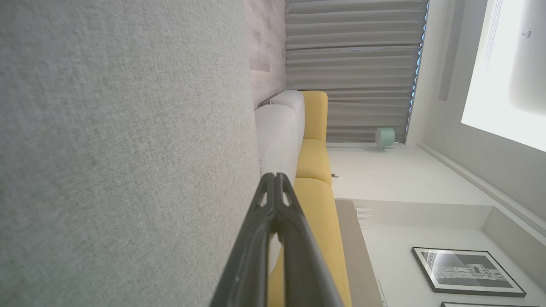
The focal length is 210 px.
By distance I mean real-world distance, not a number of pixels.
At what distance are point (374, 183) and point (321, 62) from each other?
2133 mm

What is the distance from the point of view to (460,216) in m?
1.868

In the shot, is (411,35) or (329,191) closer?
(329,191)

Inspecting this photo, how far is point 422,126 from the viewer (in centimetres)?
330.0

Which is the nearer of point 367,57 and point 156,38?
point 156,38

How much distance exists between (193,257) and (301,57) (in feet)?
11.919

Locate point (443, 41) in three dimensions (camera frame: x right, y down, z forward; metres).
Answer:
(2.427, -1.720, 2.836)

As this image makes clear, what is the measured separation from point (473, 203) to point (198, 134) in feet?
8.346

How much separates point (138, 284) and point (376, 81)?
3.817 metres

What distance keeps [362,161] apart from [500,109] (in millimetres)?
1492

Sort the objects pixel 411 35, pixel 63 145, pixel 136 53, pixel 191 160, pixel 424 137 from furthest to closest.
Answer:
pixel 424 137
pixel 411 35
pixel 191 160
pixel 136 53
pixel 63 145

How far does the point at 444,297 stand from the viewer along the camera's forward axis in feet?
4.326

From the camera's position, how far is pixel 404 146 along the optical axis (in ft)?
11.167

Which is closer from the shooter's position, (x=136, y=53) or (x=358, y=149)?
(x=136, y=53)

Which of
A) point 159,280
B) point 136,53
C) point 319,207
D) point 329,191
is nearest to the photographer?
point 136,53

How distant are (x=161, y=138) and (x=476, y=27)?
11.856 ft

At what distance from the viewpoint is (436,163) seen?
2719 millimetres

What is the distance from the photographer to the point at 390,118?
11.218 ft

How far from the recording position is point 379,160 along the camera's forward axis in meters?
2.878

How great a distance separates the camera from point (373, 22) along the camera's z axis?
9.782 feet

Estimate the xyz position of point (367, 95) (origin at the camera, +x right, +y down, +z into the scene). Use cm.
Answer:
(153.4, -108.6, 335.0)

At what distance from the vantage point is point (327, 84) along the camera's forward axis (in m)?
3.394

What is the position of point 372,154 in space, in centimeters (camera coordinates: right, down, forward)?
(147.6, -11.3, 308.1)
